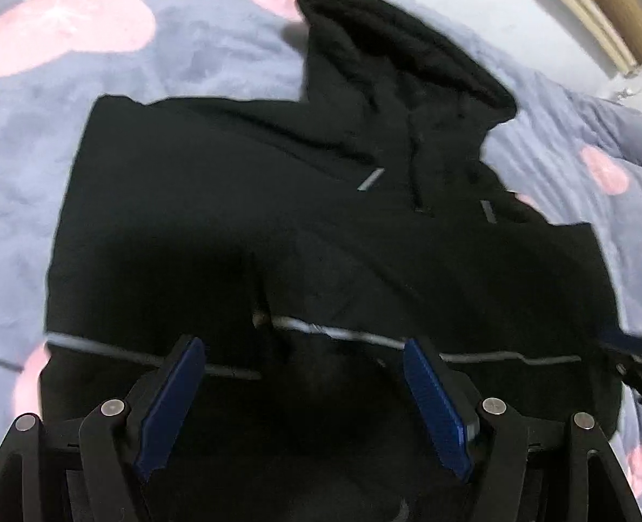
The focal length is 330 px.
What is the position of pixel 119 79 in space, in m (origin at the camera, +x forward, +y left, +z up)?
(0.211, 0.168, 0.151)

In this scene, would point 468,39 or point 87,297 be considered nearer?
point 87,297

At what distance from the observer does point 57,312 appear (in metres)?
0.130

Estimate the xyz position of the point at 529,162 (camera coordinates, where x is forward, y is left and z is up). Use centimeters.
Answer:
(41.7, -31.6, 14.5)

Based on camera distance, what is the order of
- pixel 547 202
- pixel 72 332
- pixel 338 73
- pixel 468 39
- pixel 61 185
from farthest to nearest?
pixel 468 39
pixel 547 202
pixel 338 73
pixel 61 185
pixel 72 332

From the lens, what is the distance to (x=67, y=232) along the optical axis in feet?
0.478

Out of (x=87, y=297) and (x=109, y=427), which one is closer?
(x=109, y=427)

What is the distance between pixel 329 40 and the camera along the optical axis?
0.935ft

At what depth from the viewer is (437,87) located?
337 millimetres

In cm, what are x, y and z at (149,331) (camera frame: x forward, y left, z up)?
(14.9, 8.5, -3.6)

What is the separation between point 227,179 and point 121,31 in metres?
0.225

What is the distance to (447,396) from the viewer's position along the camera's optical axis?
0.080 m

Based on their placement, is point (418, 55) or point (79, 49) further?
point (418, 55)

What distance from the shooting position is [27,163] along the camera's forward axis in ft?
0.524

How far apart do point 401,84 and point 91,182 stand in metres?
0.316

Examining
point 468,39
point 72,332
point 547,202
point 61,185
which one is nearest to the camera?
point 72,332

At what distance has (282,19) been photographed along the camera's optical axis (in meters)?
0.325

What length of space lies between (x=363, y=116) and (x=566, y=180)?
0.421m

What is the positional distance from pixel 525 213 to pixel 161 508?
39.5 cm

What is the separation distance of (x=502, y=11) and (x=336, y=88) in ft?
1.799

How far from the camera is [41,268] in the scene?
0.143 metres

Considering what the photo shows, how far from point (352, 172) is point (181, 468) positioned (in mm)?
219

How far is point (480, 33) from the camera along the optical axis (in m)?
0.531
